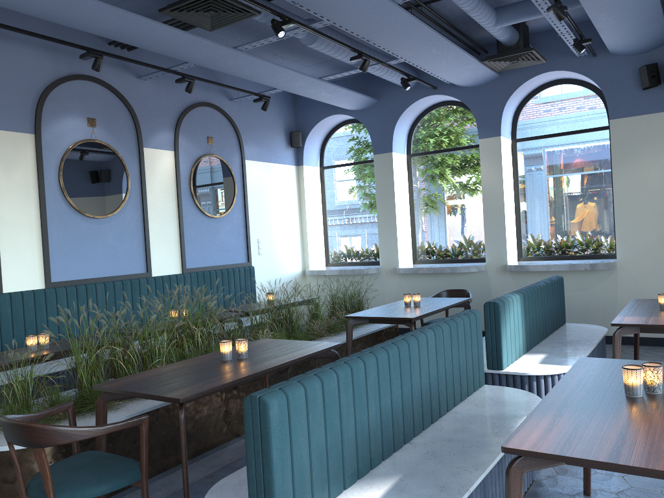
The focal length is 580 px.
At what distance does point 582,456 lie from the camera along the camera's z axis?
178cm

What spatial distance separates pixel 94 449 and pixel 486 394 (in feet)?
7.78

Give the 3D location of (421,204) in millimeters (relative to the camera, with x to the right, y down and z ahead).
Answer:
(1355, -675, 8737)

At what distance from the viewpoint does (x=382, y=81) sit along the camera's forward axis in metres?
8.44

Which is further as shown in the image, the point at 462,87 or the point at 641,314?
the point at 462,87

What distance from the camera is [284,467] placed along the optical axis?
6.56ft

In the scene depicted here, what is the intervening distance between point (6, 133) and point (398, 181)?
16.8ft

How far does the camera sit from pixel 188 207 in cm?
734

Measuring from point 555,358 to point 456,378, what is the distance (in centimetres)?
143

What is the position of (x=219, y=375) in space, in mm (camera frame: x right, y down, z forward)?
(-622, 701, 3179)

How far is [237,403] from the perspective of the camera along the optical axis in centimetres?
438

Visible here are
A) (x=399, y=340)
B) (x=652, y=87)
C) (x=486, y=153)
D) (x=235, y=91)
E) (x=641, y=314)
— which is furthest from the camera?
(x=235, y=91)

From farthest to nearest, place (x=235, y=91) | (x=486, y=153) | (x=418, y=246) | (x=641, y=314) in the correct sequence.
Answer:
(x=418, y=246)
(x=235, y=91)
(x=486, y=153)
(x=641, y=314)

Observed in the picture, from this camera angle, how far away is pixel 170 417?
384cm

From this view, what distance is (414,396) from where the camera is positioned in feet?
9.49

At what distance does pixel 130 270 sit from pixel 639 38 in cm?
608

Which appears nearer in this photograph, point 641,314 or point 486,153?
point 641,314

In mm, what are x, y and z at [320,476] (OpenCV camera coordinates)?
(-43, 864, 2181)

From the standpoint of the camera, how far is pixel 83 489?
2490 mm

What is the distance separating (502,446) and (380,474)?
2.42 feet

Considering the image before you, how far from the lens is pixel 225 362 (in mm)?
3519

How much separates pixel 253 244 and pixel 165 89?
246 cm

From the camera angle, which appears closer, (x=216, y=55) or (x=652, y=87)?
(x=216, y=55)
